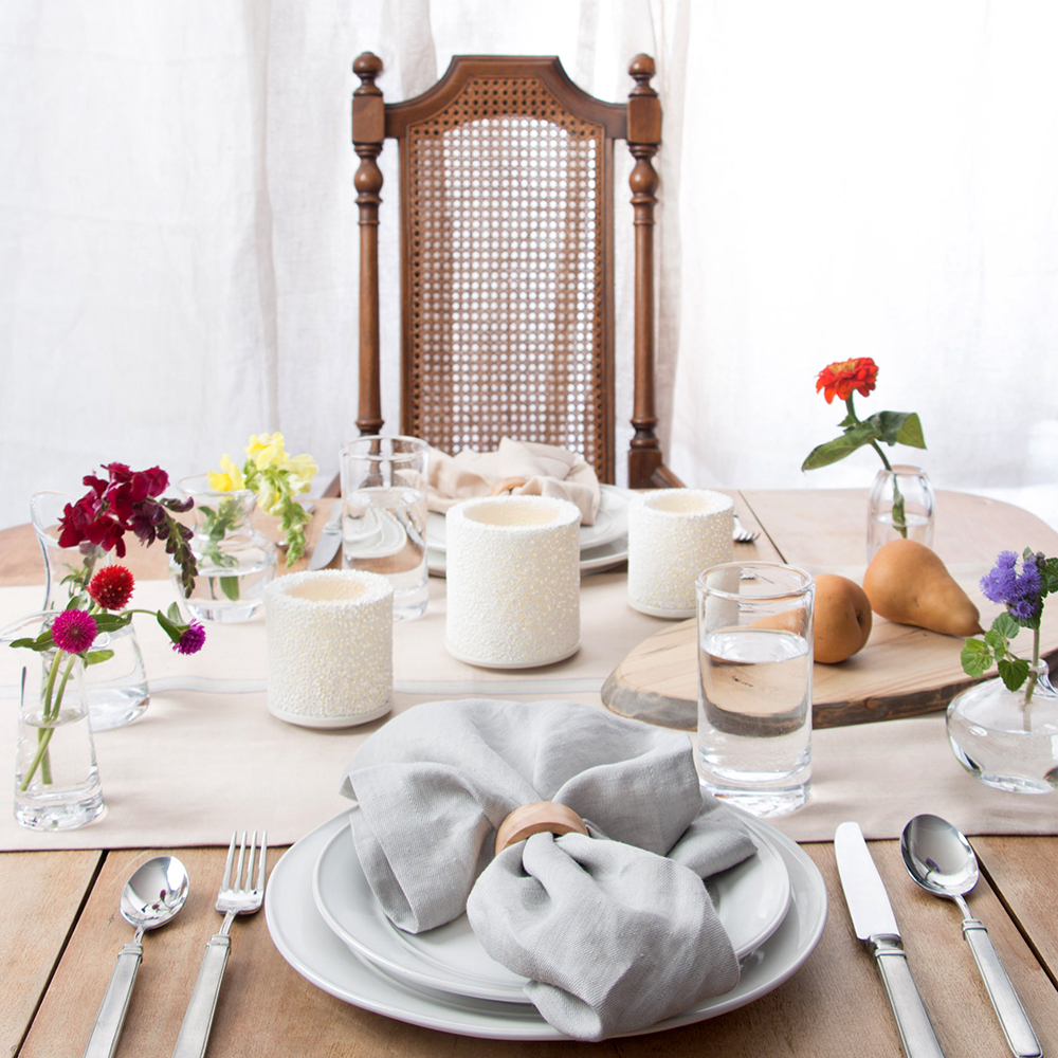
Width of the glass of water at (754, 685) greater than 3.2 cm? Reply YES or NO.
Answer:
YES
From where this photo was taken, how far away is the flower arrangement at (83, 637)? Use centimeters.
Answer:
It's about 91.5 cm away.
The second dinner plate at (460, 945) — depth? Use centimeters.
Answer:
About 81.2 cm.
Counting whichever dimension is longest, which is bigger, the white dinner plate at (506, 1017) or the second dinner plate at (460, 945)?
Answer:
I think the white dinner plate.
